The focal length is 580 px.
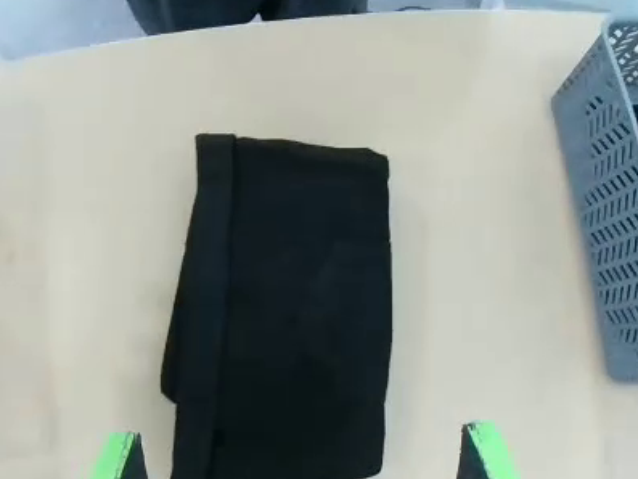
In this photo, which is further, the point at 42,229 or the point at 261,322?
the point at 42,229

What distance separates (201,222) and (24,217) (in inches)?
6.69

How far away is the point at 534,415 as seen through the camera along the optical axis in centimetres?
45.9

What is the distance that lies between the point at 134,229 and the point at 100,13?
1.262 m

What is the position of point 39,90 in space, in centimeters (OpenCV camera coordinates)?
(-25.7, -13.9, 48.1)

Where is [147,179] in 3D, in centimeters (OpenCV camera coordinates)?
(-14.4, -5.1, 47.3)

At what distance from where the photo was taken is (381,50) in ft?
1.682

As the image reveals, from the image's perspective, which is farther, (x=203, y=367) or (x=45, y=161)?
(x=45, y=161)

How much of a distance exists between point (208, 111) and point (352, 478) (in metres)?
0.324

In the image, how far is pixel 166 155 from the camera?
0.478 metres

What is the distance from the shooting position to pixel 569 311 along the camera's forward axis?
0.479 metres

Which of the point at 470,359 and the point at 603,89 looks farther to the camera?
the point at 470,359

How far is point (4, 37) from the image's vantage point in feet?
4.683

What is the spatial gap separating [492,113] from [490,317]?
18.5 cm

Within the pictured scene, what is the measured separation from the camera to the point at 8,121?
0.474 meters

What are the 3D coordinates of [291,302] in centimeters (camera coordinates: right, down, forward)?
(-2.0, 4.6, 42.1)

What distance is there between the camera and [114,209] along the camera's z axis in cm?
46.5

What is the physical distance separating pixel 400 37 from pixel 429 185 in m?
0.146

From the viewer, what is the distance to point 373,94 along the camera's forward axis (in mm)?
503

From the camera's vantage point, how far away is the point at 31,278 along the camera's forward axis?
1.470 feet

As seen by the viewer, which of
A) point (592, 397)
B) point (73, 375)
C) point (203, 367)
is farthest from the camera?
point (592, 397)

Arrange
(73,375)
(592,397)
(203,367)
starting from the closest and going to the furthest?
1. (203,367)
2. (73,375)
3. (592,397)

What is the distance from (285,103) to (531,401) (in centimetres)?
33.3
